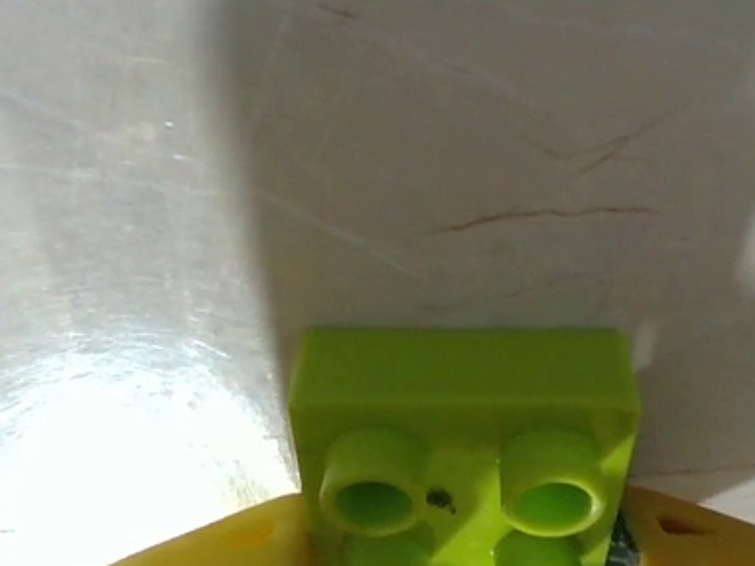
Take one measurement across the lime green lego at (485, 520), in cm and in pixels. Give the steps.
Physical size ≈ 3.0 cm
Endpoints: (310, 520), (614, 520)
Size in pixels = 614 - 310 = 304 px
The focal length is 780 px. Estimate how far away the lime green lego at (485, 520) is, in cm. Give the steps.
Depth = focal length * physical size / size in pixels = 780 * 3.0 / 304 = 7.7 cm
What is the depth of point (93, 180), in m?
0.07
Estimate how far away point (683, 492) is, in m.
0.09
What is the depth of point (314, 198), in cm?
6.6
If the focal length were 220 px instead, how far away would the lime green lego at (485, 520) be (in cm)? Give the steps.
Depth = focal length * physical size / size in pixels = 220 * 3.0 / 304 = 2.2 cm
